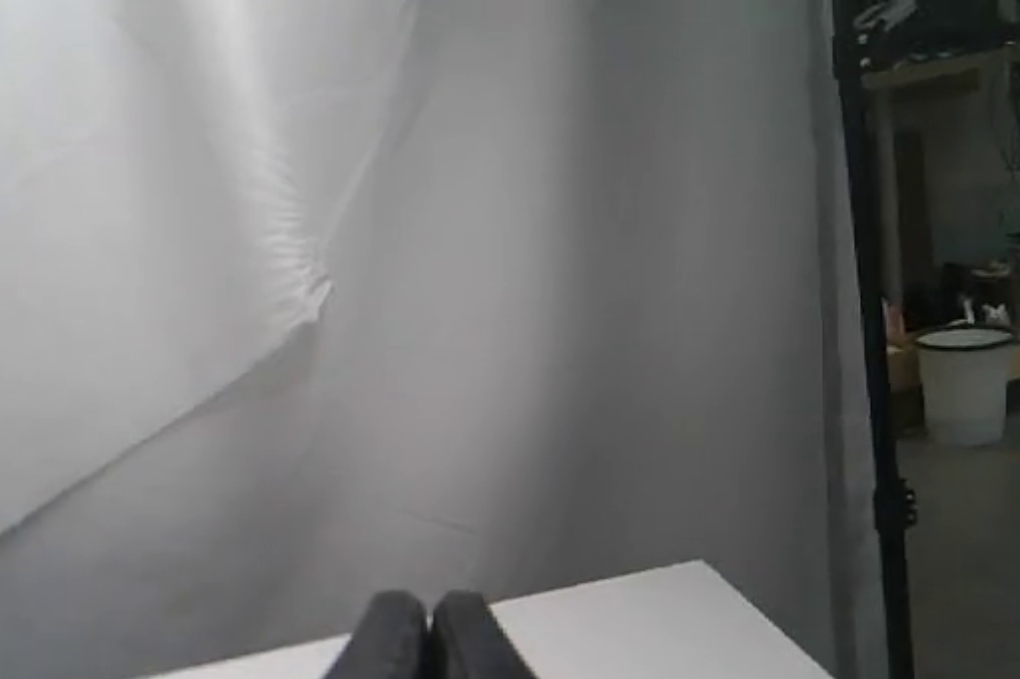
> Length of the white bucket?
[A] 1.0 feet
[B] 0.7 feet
[A] 1.0 feet
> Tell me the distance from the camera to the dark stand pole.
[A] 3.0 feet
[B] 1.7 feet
[A] 3.0 feet
